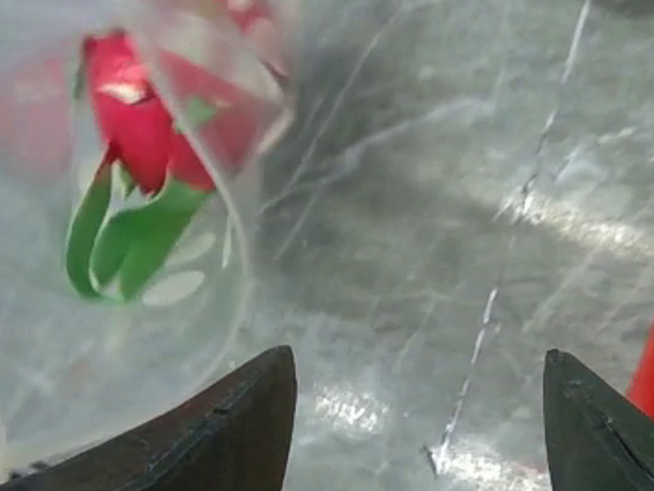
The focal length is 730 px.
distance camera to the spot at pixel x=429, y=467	38.8 cm
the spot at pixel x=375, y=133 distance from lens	43.4 cm
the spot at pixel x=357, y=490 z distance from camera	40.9 cm
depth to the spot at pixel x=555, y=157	37.7 cm
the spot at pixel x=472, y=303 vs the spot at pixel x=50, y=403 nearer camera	the spot at pixel x=472, y=303
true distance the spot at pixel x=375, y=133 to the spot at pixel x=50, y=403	30.1 cm
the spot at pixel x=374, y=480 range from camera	40.4 cm
